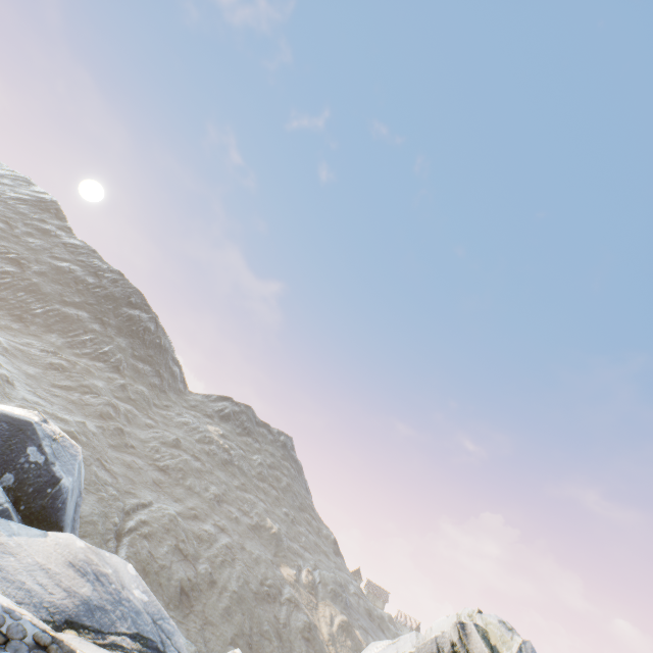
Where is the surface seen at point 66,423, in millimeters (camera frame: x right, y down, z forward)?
(-28681, 10762, 36062)

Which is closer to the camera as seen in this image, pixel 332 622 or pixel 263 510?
pixel 332 622

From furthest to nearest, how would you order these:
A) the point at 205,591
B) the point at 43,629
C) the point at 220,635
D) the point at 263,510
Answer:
1. the point at 263,510
2. the point at 205,591
3. the point at 220,635
4. the point at 43,629

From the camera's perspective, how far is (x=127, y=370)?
7238 centimetres

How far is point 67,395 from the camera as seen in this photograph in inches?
1829

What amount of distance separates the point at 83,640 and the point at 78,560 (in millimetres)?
3567

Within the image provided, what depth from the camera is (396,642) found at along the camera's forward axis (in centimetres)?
843

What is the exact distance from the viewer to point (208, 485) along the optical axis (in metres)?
54.7

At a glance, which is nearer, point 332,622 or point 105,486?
point 105,486

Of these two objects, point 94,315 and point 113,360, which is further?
point 94,315

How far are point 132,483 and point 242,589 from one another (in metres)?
17.3

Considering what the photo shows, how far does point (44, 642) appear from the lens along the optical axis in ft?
20.3

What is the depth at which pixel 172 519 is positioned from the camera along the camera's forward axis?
118 feet

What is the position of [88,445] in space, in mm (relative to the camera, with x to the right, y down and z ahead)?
(-26132, 13038, 35812)

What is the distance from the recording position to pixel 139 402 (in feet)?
216

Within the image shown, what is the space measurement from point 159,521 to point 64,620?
3013cm

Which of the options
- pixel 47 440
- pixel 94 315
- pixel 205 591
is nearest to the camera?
pixel 47 440

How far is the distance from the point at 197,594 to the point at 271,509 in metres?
43.8

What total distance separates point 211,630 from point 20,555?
25755 mm

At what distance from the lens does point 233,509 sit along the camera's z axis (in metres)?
54.9

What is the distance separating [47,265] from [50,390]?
144ft

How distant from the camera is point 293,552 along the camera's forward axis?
2298 inches

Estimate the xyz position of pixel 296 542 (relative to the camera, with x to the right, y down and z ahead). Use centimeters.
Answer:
(-612, 4391, 6644)
